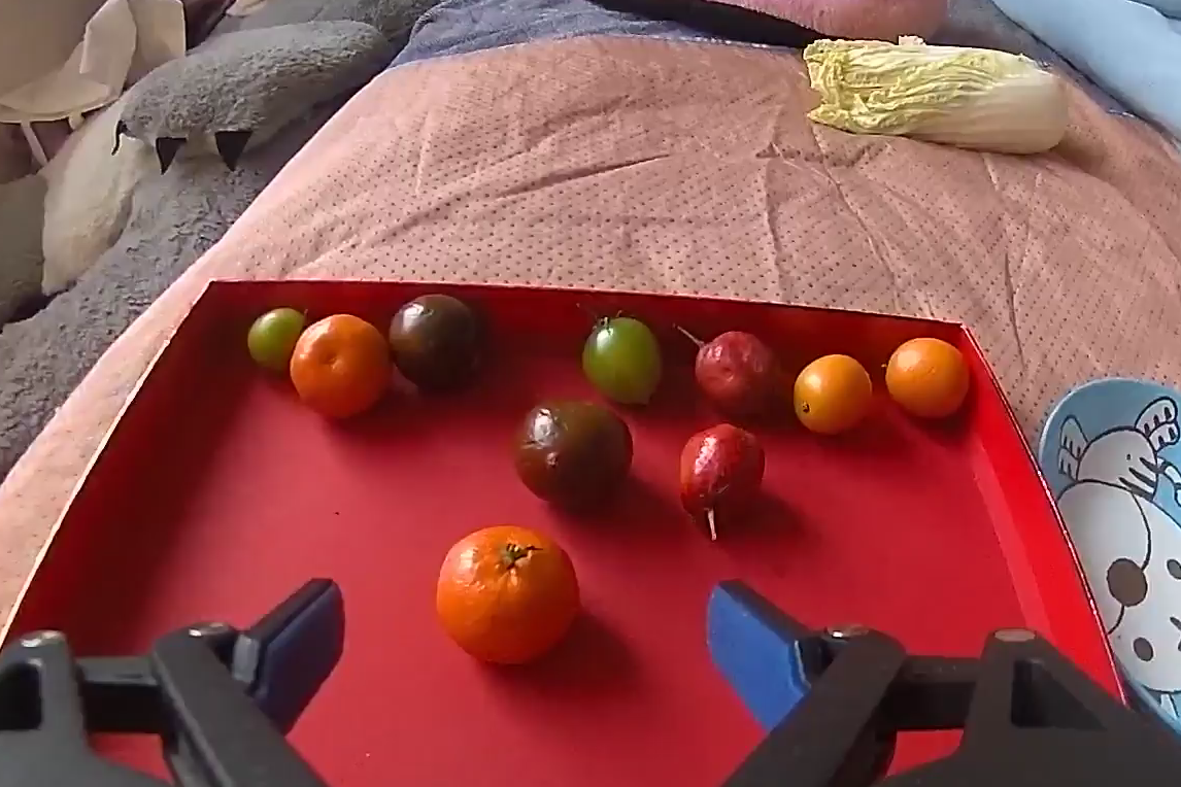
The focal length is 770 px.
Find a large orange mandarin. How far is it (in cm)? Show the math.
Position in the image: (505, 599)
Edge pixels: (436, 594), (579, 594)
Size in pixels = 579 - 436 = 143 px
Real size ~ 4.1 cm
Depth = focal length * real size / size in pixels = 770 * 4.1 / 143 = 22.1 cm
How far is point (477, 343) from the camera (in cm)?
30.2
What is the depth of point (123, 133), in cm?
77.3
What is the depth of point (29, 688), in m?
0.08
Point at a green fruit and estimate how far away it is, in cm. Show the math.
Position in the image: (619, 351)
Edge pixels: (583, 351), (661, 367)
Size in pixels = sqrt((661 - 583)**2 + (367 - 351)**2) = 80 px
Real size ~ 3.1 cm
Depth = focal length * real size / size in pixels = 770 * 3.1 / 80 = 29.8 cm
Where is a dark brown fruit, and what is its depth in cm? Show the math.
Position in the image: (574, 449)
Edge pixels: (514, 454), (632, 454)
Size in pixels = 632 - 514 = 118 px
Real size ~ 4.0 cm
Depth = focal length * real size / size in pixels = 770 * 4.0 / 118 = 26.1 cm
